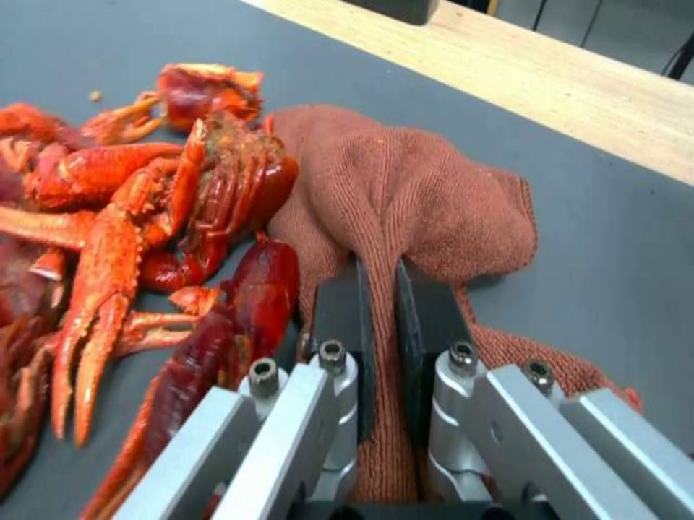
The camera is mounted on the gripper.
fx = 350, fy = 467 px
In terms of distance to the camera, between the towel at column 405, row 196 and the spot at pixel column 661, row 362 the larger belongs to the spot at pixel column 661, row 362.
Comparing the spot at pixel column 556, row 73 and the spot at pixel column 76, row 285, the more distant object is the spot at pixel column 556, row 73.
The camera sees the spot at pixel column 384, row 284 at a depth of 122 millimeters.
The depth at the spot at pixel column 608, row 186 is 252 millimeters.
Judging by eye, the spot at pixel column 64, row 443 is 113 millimeters from the camera.
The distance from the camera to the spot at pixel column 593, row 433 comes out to 72 millimeters.
